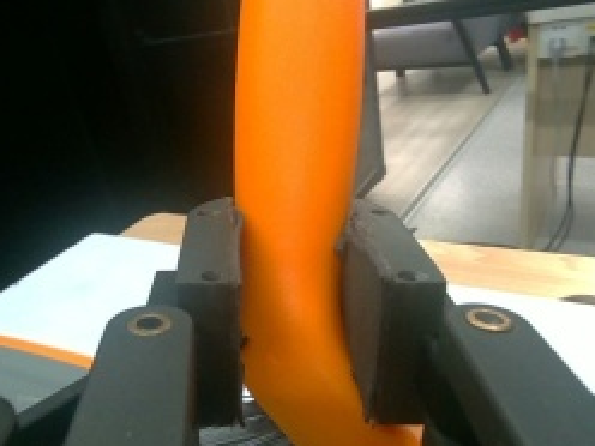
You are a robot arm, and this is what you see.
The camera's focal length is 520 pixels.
The distance from the camera to the point at <3, 274> is 1165 mm.
The additional distance from the camera to the point at <577, 121>, beyond the point at <519, 257>, is 941 mm.
Seen from the camera, the point at <509, 185> lies further off than the point at <118, 288> by about 1629 mm.
Measured from the camera, the point at <409, 75> is 4112 mm away.
